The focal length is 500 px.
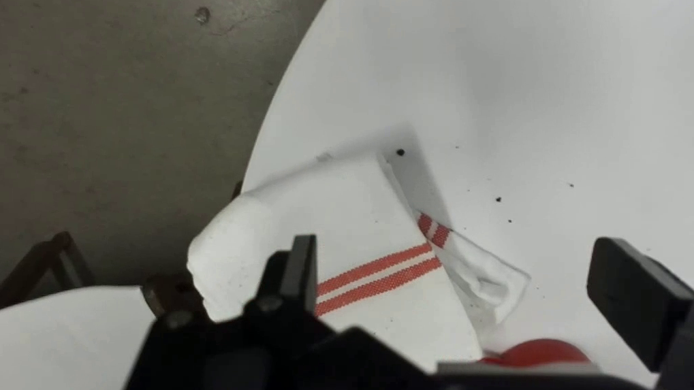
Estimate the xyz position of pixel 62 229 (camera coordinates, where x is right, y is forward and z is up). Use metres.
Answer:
(-0.711, 1.269, -0.087)

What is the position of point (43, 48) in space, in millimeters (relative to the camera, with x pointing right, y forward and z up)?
(-654, 1094, 316)

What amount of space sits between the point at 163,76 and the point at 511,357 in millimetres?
971

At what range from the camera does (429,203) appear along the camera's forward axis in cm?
34.5

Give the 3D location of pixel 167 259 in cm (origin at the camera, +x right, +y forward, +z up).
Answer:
(-45.7, 128.2, -16.5)

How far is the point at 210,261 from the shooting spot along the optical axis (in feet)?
1.069

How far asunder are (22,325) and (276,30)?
0.714m

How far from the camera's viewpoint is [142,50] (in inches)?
42.54

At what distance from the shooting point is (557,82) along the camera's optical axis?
304 mm

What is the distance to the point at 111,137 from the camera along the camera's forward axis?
3.819 feet

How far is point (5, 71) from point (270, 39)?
600 millimetres

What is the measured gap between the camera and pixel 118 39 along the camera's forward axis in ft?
3.532

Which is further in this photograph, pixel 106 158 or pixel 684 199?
pixel 106 158

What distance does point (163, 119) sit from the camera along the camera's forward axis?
113.8 centimetres

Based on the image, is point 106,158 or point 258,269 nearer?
point 258,269

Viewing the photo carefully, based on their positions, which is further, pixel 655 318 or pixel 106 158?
pixel 106 158

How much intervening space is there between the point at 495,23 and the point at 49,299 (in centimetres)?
82.4

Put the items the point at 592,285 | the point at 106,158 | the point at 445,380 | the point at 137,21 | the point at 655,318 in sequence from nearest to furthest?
the point at 445,380, the point at 655,318, the point at 592,285, the point at 137,21, the point at 106,158

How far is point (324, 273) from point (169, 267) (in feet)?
3.535

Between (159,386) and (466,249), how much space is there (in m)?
0.289

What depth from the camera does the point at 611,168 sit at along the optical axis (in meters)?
0.324

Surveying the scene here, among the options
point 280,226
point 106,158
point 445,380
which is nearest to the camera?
point 445,380

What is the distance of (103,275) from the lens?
4.315ft
